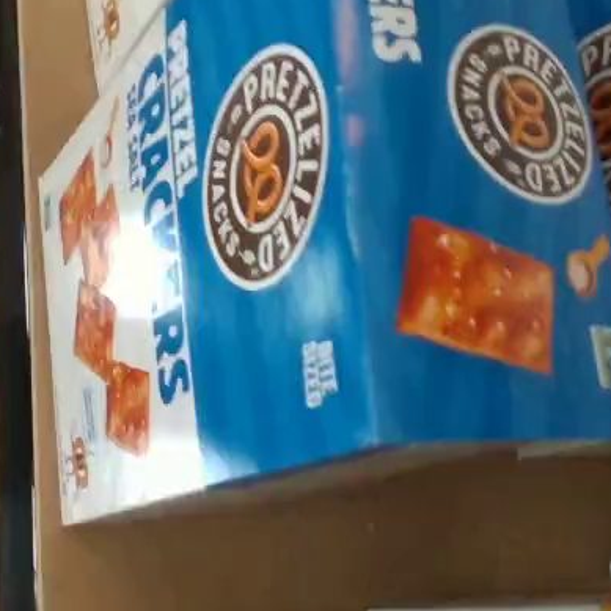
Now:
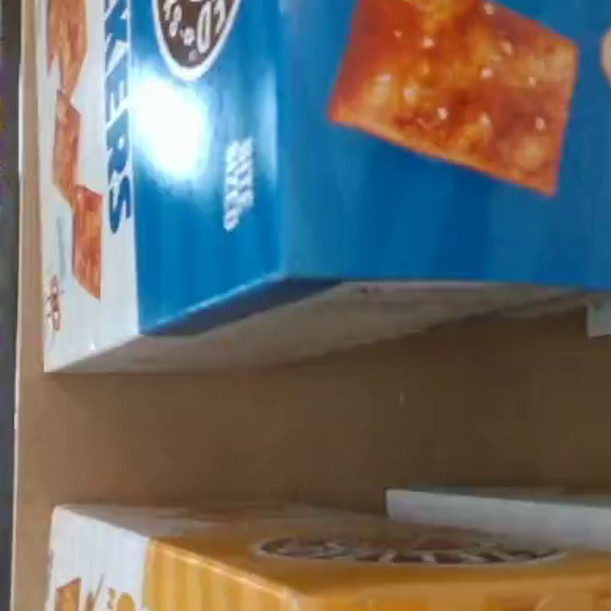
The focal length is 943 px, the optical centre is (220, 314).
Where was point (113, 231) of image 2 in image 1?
[166, 402]
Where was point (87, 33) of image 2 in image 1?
[121, 239]
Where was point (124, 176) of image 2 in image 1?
[179, 358]
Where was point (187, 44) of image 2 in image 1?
[248, 263]
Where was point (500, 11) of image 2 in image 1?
[500, 249]
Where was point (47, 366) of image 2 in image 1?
[68, 520]
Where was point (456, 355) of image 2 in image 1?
[413, 485]
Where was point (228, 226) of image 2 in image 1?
[311, 405]
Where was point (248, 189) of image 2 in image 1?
[331, 378]
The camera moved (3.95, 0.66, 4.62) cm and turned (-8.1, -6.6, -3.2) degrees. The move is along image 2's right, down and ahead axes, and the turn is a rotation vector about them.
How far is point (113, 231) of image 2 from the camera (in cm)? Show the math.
In image 1: (166, 402)
Lens distortion: small
Without the rotation = (166, 402) rotated by (8.1, 6.6, 3.2) degrees = (274, 268)
Parallax in x = 274 − 113 = 161 px
Pixels from centre = 274 − 220 = 54 px
Depth = (focal length × move right − pixels from centre × move ahead) ÷ parallax = (943 × 3.95 − 54 × 4.62) ÷ 161 = (3724.85 − 249.48) ÷ 161 = 3475.37 ÷ 161 = 21.6 cm
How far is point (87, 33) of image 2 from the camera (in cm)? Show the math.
In image 1: (121, 239)
Lens distortion: small
Without the rotation = (121, 239) rotated by (8.1, 6.6, 3.2) degrees = (237, 101)
Parallax in x = 237 − 87 = 150 px
Pixels from centre = 237 − 220 = 17 px
Depth = (focal length × move right − pixels from centre × move ahead) ÷ parallax = (943 × 3.95 − 17 × 4.62) ÷ 150 = (3724.85 − 78.54) ÷ 150 = 3646.31 ÷ 150 = 24.3 cm
